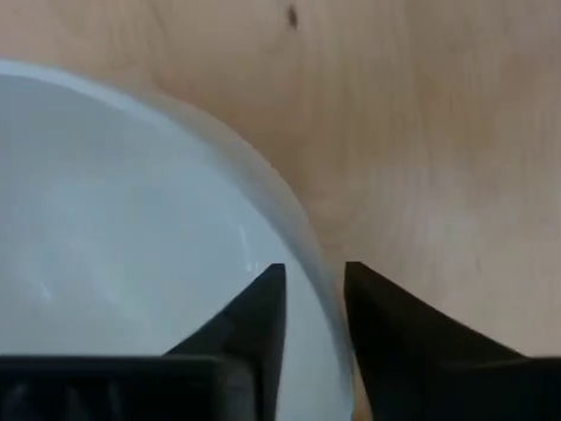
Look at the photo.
Does the point at 441,86 sit beyond the 30 centimeters mark from the camera? Return a boolean.
=> False
Give the depth of the point at 462,298 relative to the camera. (in cm) Roughly is fine.
=> Roughly 16 centimeters.
Distance of the point at 439,210 from the lens, in cm? Roughly is fine.
=> Roughly 14 centimeters.
depth from camera for the point at 472,295
(in cm) Roughly is fine.
=> Roughly 15 centimeters.
camera to the point at 341,27 distance pls
(in cm) Roughly is fine.
=> Roughly 12 centimeters.
Guess how far the point at 375,231 is from the lens. (in cm) Roughly is fine.
=> Roughly 15 centimeters.
If I'm looking through this camera, how far away is the point at 292,99, in cm? Roughly is fine.
=> Roughly 13 centimeters.
Could you tell me how far apart the point at 462,298 and the point at 341,27 really are, in cm? Roughly is fine.
=> Roughly 11 centimeters.
